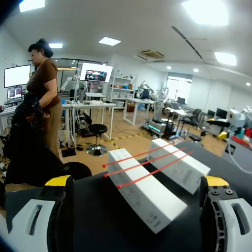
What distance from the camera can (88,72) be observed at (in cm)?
185.2

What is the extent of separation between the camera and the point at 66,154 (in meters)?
1.59

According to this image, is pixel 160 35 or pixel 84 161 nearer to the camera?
pixel 84 161

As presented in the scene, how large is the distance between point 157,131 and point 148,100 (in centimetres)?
136.4

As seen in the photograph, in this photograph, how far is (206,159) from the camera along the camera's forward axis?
1.828ft

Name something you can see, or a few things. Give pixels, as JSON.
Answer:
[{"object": "strips", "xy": [146, 162]}]

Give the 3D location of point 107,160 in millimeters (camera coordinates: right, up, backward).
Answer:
(-296, -536, -1651)

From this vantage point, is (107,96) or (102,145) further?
(107,96)

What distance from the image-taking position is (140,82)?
16.816 ft

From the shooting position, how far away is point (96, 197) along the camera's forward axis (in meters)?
0.29

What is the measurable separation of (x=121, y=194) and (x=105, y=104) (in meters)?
1.67

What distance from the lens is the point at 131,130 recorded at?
117.34 inches

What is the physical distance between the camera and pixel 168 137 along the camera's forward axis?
275.1 centimetres

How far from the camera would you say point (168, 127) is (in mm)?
2833

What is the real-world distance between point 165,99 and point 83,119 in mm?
2451

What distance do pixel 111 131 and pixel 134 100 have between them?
1437 mm

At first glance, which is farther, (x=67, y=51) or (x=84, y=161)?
(x=67, y=51)

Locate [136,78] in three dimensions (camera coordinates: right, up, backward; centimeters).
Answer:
(43.3, 222.9, -480.8)
